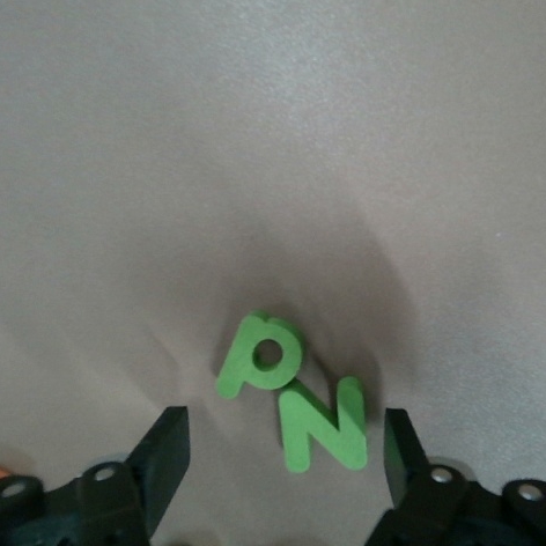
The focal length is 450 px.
Which way is the green letter at <305, 418> from the hand, and how far along each of the hand's axes? Give it in centimeters. Leave out the unit. Positive means right and down and forward.
=> (1, -1, -1)
